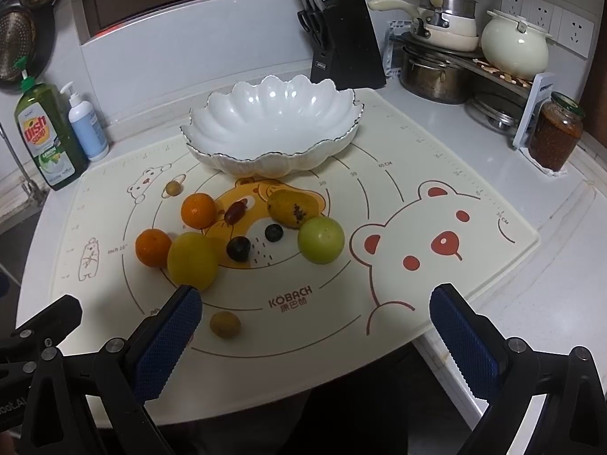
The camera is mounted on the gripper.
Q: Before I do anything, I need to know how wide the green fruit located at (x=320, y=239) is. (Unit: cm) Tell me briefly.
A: Best guess: 4.8 centimeters.
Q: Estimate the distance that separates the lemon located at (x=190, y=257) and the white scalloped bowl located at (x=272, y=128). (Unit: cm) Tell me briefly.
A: About 30.9 centimeters apart.
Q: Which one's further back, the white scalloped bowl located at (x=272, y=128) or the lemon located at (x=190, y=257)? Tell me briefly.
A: Farther: the white scalloped bowl
